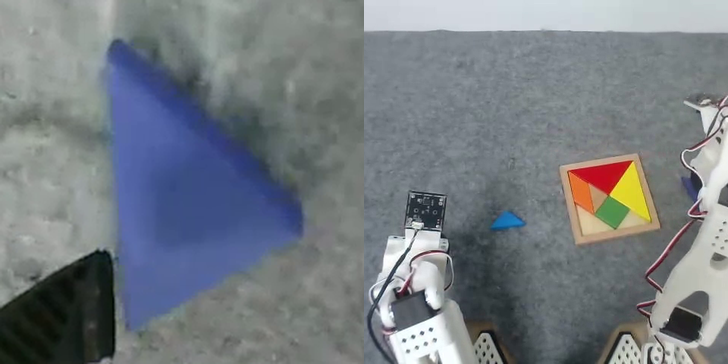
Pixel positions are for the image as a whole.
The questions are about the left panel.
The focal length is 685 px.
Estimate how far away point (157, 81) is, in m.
0.120
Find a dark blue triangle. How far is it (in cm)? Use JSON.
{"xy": [186, 191], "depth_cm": 12.4}
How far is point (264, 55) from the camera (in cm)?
12.0
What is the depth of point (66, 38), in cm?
12.3
